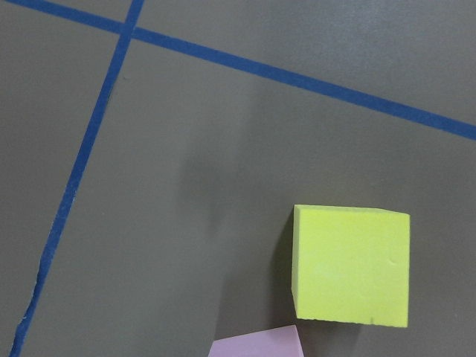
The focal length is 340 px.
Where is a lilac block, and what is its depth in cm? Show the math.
Location: (277, 342)
Opposite edges: (215, 341), (299, 341)
Size in pixels = 299 − 215 = 84 px
Physical size ≈ 6.2 cm
Depth = focal length × physical size / size in pixels = 340 × 6.2 / 84 = 25.1 cm
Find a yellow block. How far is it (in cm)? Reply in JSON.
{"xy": [351, 252], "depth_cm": 19.3}
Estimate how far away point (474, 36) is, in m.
0.248
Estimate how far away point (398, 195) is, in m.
0.249
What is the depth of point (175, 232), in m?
0.265
